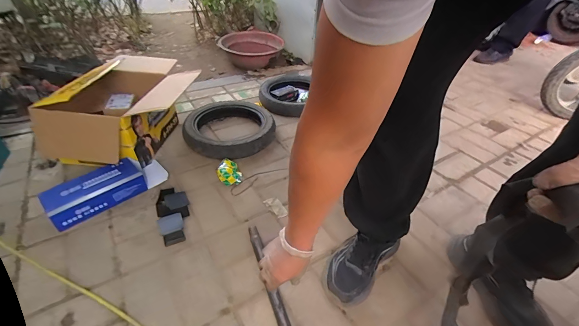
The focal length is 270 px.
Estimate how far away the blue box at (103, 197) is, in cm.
81.3
